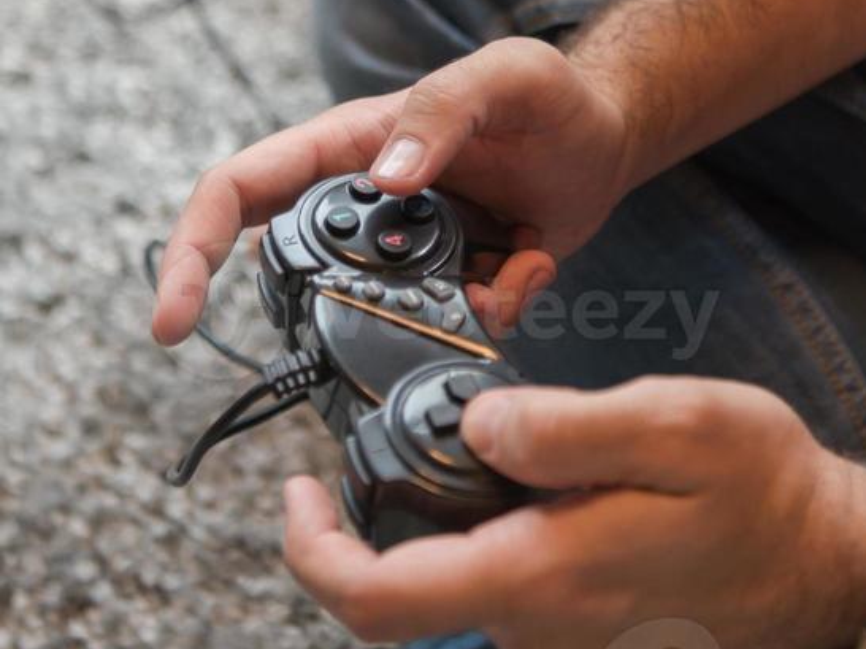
Prompt: Can you tell how far the black game controller at column 384, row 351 is from the camera? Measure in mm. Number only.
Response: 806

